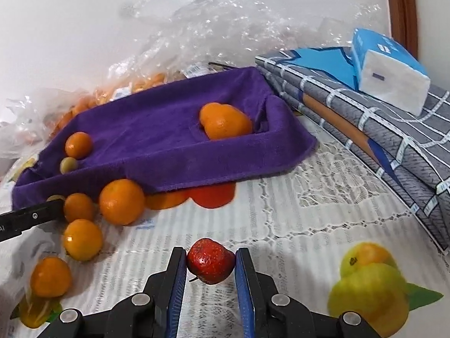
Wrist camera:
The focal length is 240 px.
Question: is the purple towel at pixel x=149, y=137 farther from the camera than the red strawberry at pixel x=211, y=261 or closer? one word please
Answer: farther

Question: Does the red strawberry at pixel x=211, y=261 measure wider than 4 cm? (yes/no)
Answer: no

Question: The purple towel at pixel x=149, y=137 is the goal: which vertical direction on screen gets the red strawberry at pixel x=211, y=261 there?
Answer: up

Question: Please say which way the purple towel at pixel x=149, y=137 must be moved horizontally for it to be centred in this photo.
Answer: right

